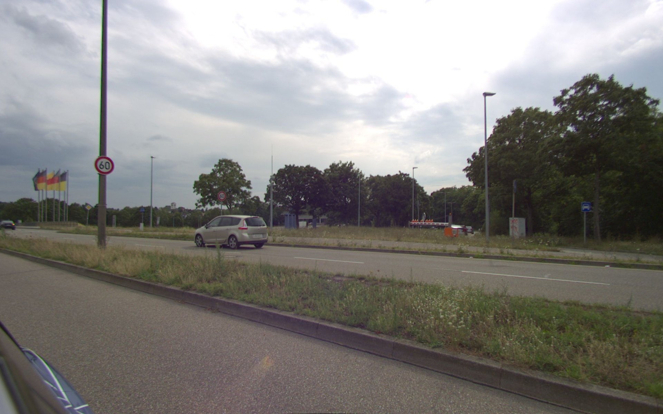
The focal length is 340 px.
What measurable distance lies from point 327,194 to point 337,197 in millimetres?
3952

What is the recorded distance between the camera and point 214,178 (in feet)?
165

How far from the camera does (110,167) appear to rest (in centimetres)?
1140

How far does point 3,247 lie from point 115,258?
361 inches

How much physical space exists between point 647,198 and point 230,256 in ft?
106

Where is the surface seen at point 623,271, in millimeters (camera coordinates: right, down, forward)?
(7622, 1643, 8828)

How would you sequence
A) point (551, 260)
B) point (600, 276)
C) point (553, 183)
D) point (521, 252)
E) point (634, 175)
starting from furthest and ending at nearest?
point (553, 183)
point (634, 175)
point (521, 252)
point (551, 260)
point (600, 276)

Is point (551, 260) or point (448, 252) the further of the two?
point (448, 252)

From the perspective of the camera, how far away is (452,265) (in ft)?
32.3

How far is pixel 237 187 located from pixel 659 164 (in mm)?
43282

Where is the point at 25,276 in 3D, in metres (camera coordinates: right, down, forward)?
(-6.88, 1.56, 7.88)

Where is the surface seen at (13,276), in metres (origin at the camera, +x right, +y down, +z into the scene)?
(-7.15, 1.57, 7.88)

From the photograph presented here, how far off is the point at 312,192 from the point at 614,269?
48.3 m

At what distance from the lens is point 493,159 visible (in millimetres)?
32354

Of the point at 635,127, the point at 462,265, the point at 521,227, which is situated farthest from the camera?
the point at 521,227

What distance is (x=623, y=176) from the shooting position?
27.2 m

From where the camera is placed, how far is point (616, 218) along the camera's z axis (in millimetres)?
31846

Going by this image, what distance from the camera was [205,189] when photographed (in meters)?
48.8

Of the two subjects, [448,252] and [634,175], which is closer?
[448,252]

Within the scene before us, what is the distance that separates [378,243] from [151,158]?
3279 cm

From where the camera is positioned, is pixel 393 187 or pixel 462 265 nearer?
pixel 462 265

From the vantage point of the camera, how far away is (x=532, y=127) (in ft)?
105

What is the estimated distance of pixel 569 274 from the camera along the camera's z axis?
8.11 meters
